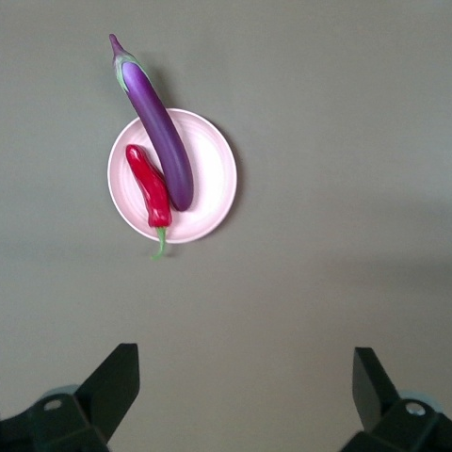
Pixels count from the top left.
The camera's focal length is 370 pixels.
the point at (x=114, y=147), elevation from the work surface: 3 centimetres
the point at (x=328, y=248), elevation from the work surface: 0 centimetres
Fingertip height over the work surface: 41 centimetres
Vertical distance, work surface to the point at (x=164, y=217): 4 centimetres
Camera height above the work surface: 56 centimetres
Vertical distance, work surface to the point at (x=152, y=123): 6 centimetres
